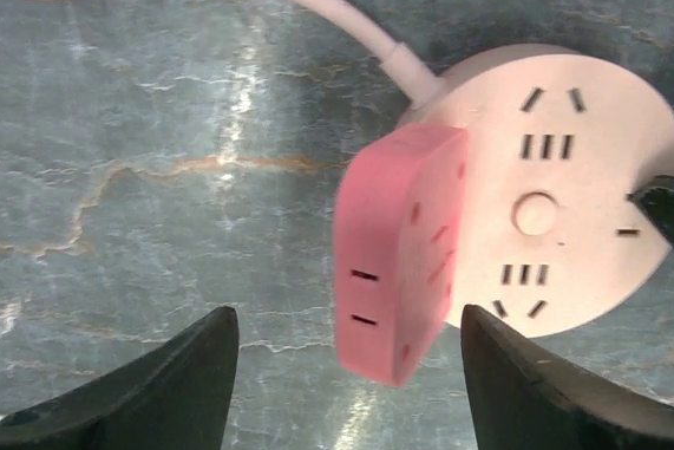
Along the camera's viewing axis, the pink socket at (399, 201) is 12.5 cm out.
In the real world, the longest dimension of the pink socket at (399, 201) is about 7.4 cm.
